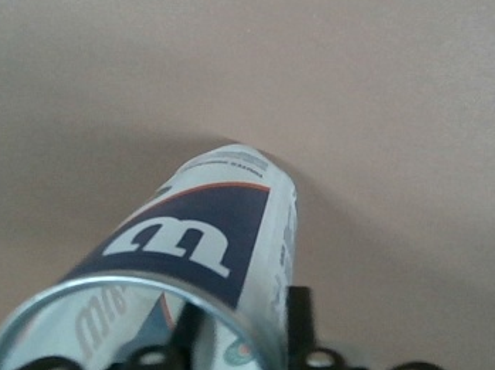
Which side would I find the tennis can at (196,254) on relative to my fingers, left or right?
left

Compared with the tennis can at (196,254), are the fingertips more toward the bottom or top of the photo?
bottom

